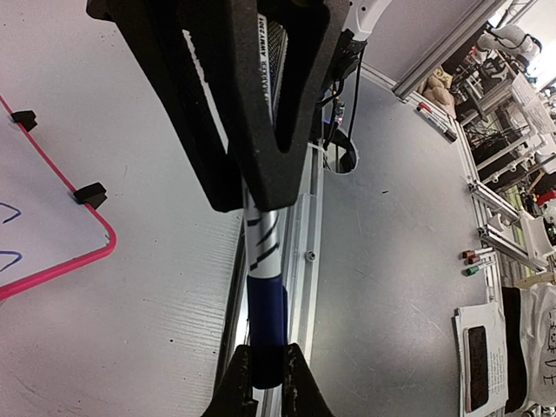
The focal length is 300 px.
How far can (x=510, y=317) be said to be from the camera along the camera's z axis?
1.980ft

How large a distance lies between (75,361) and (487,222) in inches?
31.78

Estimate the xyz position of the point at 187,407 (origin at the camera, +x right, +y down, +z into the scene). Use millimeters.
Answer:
(-82, 199, 235)

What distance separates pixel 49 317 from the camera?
0.22 metres

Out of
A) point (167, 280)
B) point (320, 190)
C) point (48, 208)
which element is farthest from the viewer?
point (320, 190)

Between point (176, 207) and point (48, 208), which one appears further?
point (176, 207)

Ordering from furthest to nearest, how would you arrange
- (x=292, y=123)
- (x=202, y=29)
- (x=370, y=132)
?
(x=370, y=132), (x=292, y=123), (x=202, y=29)

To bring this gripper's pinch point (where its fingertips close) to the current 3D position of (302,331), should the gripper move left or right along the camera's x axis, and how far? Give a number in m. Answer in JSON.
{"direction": "right", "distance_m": 0.035}

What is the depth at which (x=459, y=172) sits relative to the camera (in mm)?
608

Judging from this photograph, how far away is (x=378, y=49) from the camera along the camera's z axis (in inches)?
22.14

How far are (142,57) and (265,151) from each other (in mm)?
43

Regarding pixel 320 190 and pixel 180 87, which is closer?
pixel 180 87

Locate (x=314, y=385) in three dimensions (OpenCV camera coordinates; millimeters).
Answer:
(11, 48, 67)

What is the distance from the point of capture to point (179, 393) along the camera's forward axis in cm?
23.9

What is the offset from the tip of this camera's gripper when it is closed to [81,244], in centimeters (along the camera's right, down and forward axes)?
(-13.9, -2.2, 9.1)

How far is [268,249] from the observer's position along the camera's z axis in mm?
83

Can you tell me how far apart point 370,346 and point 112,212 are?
1.129 ft

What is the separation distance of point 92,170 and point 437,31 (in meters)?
0.68

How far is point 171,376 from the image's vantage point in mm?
244

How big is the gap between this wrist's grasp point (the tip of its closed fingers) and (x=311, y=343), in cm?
23.9

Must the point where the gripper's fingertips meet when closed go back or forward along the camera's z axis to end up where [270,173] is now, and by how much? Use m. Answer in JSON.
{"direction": "back", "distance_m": 0.022}

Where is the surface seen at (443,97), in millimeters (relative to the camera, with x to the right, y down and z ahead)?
(766, -468, 1101)

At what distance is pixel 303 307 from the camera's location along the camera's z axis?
1.046 ft

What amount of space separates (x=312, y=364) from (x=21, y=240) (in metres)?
0.30

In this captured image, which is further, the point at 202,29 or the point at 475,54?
the point at 475,54

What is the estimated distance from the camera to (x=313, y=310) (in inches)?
12.64

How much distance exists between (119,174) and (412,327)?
43.6 cm
